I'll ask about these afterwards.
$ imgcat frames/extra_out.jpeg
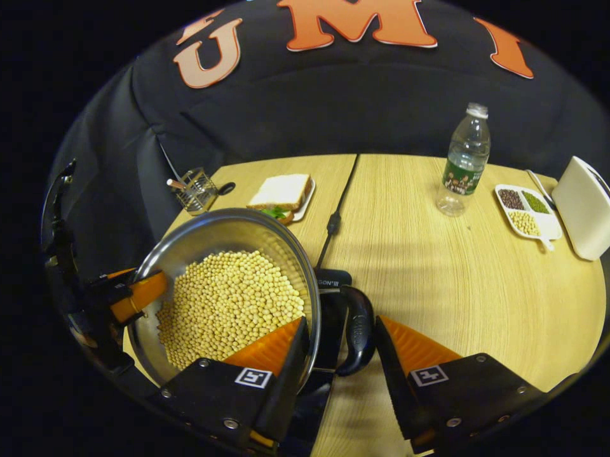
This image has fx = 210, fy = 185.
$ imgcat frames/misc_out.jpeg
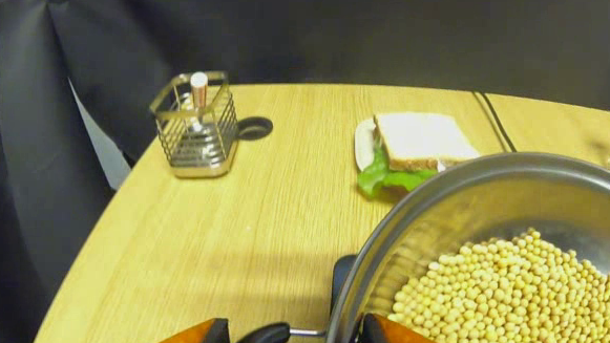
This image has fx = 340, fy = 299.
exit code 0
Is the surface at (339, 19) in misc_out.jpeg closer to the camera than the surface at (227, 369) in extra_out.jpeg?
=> No
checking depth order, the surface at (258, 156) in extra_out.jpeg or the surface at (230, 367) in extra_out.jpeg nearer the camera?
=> surface at (230, 367) in extra_out.jpeg
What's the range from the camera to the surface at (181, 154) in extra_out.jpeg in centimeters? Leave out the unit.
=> 71.0
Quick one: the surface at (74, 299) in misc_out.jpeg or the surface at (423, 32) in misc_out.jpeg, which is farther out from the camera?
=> surface at (423, 32) in misc_out.jpeg
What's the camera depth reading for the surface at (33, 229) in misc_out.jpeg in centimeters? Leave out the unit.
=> 46.5
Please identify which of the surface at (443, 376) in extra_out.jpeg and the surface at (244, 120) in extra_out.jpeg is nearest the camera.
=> surface at (443, 376) in extra_out.jpeg
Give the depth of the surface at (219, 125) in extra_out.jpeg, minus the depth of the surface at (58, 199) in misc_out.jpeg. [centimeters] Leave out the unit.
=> 10.0
